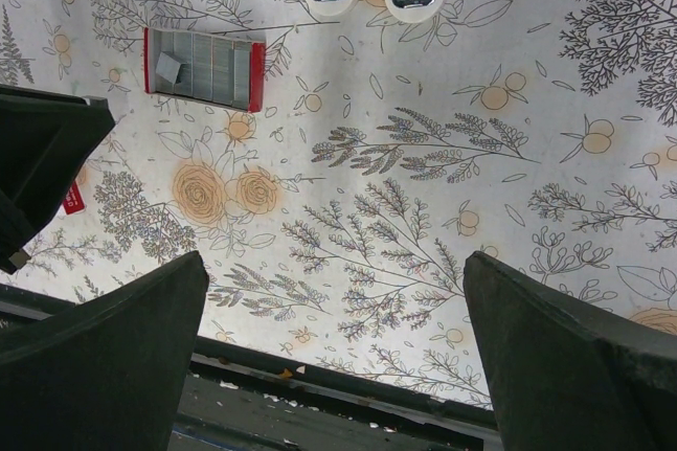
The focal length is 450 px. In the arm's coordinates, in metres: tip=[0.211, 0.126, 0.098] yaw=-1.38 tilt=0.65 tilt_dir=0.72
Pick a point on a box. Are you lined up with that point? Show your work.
Box: at (203, 68)
Spot straight below the gripper: (401, 183)
Gap right in the image ≈ -0.108 m
Gap up in the image ≈ 0.058 m
Image right, in the arm's axes = (cos(yaw), sin(yaw)) = (cos(-1.38), sin(-1.38)) = (0.190, -0.982)
Image up, in the arm's axes = (-sin(yaw), cos(yaw)) = (0.982, 0.190)
Move = gap right × image right + gap up × image up = -0.108 × (0.190, -0.982) + 0.058 × (0.982, 0.190) = (0.036, 0.117) m
Target = tip + move = (0.211, 0.126) + (0.036, 0.117) = (0.247, 0.243) m
Length of the move = √(0.036² + 0.117²) = 0.122 m
Lined up (within 0.02 m)? 0.122 ≥ 0.02, so no
